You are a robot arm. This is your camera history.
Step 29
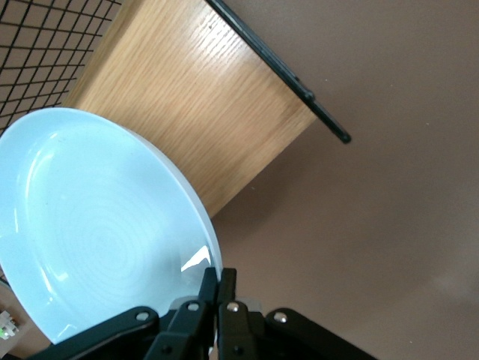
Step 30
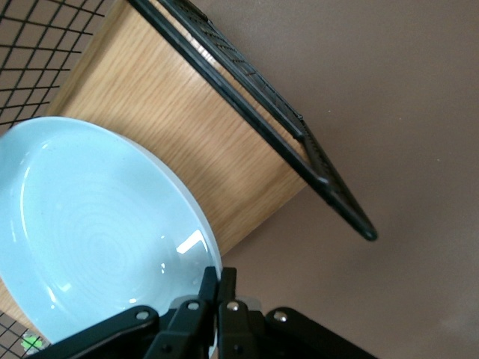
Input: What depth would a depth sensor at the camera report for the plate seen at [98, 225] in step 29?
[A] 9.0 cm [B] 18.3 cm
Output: [B]
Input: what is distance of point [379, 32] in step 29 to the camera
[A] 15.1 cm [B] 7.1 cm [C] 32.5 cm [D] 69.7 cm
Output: [C]
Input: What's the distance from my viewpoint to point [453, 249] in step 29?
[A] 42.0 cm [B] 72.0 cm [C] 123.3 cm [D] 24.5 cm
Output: [A]
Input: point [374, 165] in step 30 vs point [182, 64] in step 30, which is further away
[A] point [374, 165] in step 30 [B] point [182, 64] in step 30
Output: [A]
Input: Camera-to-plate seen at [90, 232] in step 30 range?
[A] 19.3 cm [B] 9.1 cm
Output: [A]
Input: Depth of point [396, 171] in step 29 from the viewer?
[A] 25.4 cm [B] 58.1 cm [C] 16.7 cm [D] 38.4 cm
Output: [D]
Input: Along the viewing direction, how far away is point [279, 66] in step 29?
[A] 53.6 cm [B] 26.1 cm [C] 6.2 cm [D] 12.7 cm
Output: [D]
